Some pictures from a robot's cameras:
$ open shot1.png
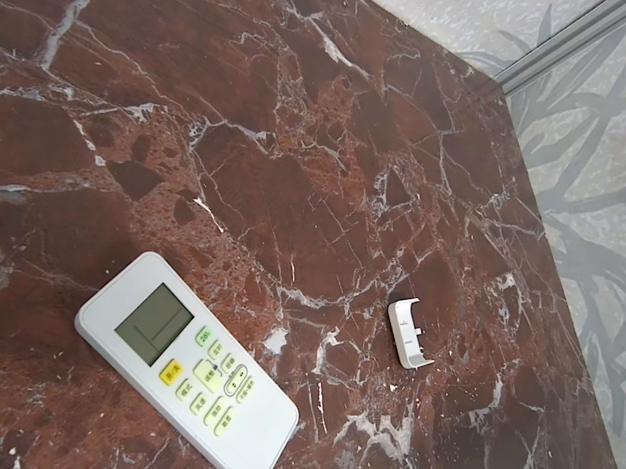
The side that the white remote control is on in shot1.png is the left.
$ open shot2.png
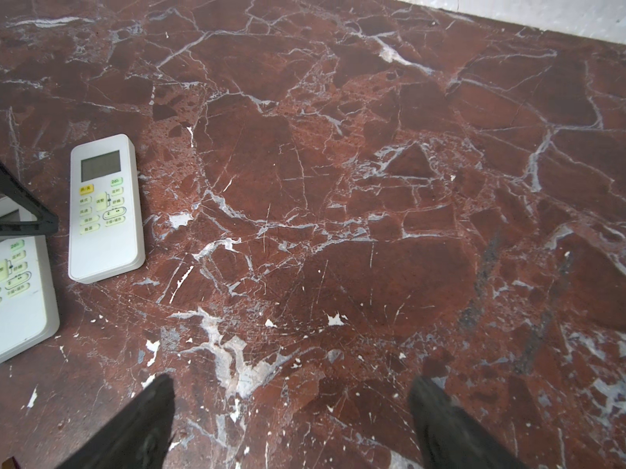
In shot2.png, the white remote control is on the left.
